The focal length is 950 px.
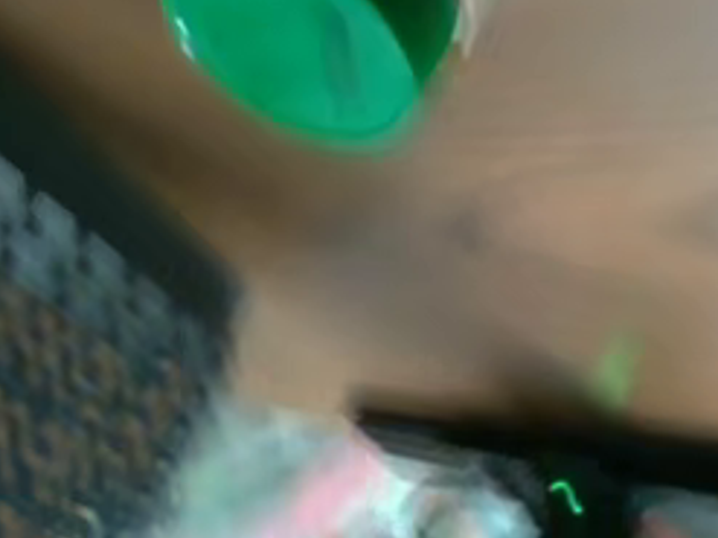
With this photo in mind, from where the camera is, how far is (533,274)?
41.5 cm

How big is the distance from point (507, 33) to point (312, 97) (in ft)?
0.327

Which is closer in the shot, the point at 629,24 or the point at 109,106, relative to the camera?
the point at 629,24

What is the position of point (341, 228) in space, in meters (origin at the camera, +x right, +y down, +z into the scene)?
(-0.009, -0.021, 0.468)

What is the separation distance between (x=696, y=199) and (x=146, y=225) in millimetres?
326

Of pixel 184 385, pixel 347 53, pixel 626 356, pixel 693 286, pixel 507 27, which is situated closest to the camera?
pixel 347 53

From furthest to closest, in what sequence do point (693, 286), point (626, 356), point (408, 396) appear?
point (408, 396) → point (626, 356) → point (693, 286)

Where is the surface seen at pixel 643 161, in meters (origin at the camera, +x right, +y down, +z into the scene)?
(0.095, -0.036, 0.314)

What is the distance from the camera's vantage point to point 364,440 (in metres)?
0.704

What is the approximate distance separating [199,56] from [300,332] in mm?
413

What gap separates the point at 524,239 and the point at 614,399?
129mm

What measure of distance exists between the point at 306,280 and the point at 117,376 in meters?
0.119

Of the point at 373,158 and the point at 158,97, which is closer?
the point at 373,158

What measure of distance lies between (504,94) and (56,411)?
1.000 ft

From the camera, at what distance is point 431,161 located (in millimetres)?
378

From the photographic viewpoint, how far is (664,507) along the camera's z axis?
1.667 feet

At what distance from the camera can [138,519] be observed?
1.738ft

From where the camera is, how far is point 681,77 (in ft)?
0.898

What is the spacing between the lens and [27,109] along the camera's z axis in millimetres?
502

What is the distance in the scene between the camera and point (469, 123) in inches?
13.57

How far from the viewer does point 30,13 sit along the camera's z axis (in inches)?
17.35

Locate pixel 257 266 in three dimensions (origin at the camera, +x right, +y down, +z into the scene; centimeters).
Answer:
(-6.1, -0.2, 56.5)

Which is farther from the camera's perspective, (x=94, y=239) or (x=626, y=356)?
(x=94, y=239)
